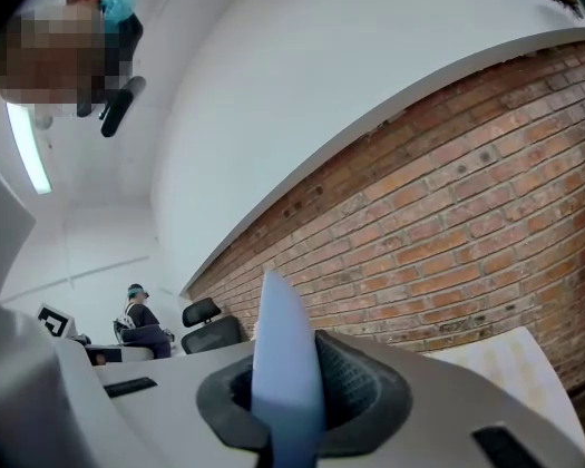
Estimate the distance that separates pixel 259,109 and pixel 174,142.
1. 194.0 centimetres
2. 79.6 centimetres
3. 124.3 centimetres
3.
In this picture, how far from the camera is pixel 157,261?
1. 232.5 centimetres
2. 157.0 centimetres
1.
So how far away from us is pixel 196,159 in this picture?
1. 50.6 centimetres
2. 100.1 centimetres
2.
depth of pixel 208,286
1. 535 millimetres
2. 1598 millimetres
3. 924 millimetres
2.
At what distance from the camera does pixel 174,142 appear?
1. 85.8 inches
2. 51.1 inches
2.
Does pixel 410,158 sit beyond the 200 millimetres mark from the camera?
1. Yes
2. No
1.
